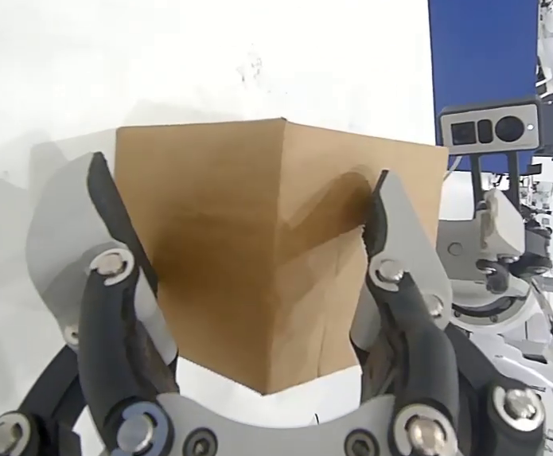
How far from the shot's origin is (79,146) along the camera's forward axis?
136 mm

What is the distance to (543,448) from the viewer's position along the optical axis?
7.0 cm

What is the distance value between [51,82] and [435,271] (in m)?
0.134

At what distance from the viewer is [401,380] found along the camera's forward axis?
2.89 inches

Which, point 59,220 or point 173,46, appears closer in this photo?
point 59,220

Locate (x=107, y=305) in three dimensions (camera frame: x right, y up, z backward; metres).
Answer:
(-0.034, -0.016, -0.079)

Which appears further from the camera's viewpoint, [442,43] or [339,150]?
[442,43]

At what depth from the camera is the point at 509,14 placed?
2.755 feet

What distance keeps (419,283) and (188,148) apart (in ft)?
0.252

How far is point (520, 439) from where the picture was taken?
0.071 metres

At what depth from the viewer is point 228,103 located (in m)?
0.197

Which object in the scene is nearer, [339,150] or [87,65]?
[339,150]

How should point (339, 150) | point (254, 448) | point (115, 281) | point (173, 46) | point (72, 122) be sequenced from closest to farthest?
point (254, 448), point (115, 281), point (339, 150), point (72, 122), point (173, 46)

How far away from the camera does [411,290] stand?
8.8cm

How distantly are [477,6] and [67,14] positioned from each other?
41.31 inches

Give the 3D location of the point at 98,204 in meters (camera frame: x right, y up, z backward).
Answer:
(-0.045, 0.006, -0.095)

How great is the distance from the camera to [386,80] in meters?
0.385

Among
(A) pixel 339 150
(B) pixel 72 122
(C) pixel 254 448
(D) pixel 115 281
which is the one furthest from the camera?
(B) pixel 72 122

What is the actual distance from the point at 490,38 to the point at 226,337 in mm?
1078

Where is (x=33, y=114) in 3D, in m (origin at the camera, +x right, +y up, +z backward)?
(-0.080, 0.037, -0.121)

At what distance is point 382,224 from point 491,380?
4.4cm

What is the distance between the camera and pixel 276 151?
0.099m
